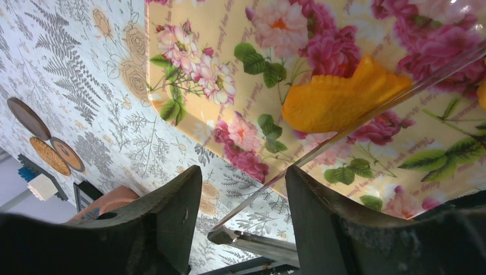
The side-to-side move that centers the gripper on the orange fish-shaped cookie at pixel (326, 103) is 4.5 cm right.
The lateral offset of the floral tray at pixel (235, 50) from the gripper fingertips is 0.6 cm left.
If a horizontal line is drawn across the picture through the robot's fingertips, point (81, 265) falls below it.
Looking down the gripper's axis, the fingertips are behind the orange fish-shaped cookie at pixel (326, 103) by 2.1 cm.
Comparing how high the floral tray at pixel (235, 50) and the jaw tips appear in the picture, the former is higher.
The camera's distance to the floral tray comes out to 15.8 cm.
